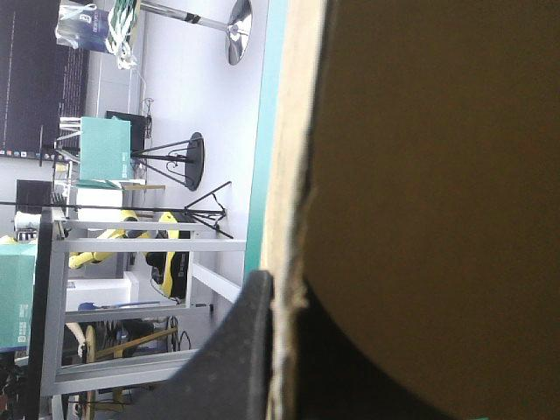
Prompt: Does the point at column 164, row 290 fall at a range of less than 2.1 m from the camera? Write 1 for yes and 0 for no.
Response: 0

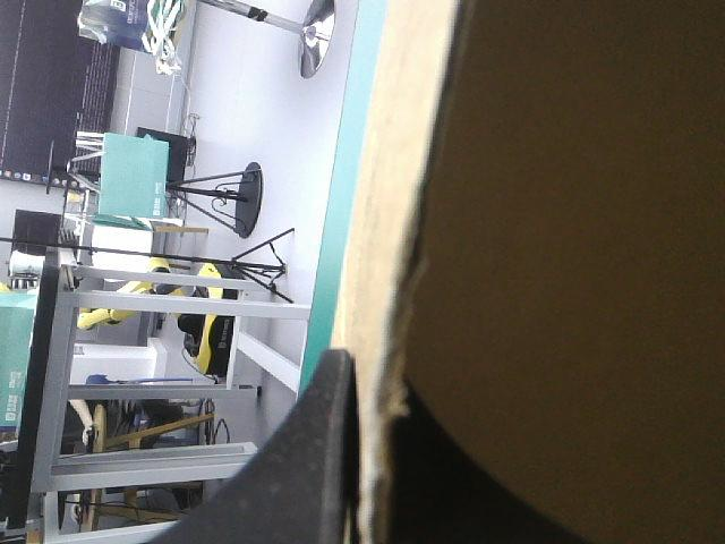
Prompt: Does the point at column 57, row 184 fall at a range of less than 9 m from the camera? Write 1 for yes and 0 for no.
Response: 1

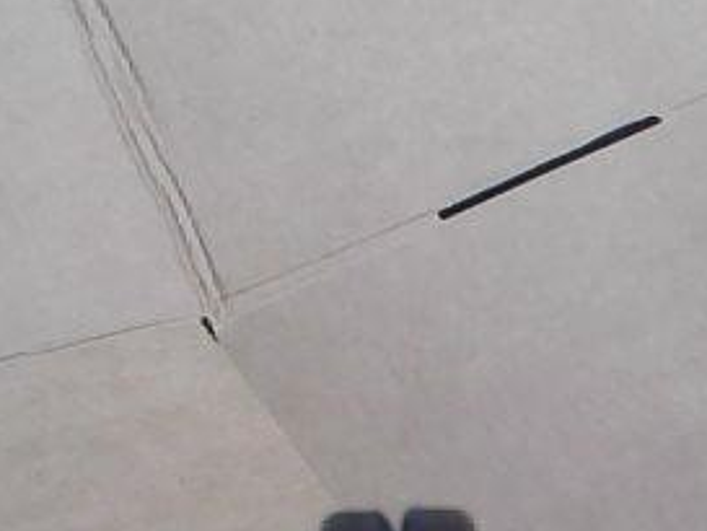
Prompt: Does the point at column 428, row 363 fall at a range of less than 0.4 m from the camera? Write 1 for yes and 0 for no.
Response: 1

